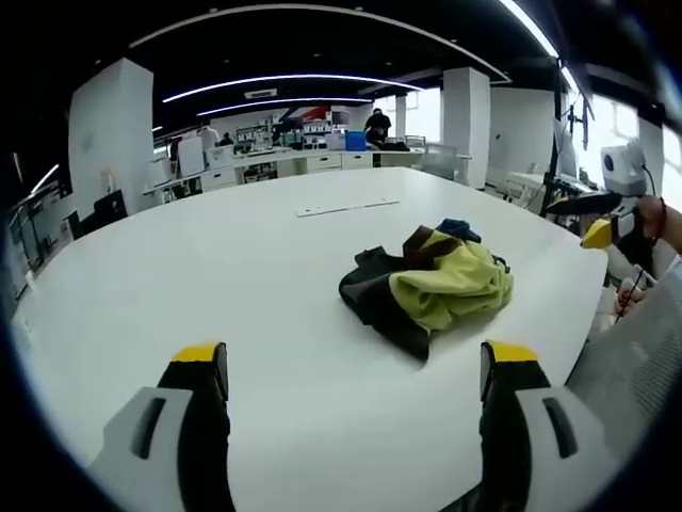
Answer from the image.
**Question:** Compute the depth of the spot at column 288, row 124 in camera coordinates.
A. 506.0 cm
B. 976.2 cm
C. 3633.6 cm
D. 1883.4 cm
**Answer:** A. 506.0 cm

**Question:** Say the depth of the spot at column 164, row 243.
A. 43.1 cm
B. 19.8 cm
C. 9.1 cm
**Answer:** A. 43.1 cm

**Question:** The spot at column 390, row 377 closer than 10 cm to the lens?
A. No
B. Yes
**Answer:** A. No

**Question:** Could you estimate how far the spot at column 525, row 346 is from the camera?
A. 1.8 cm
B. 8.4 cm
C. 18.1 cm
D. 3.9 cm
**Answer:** C. 18.1 cm

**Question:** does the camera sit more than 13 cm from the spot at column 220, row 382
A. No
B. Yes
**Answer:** A. No

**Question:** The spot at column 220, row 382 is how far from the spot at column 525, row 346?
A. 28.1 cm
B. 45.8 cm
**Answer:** A. 28.1 cm

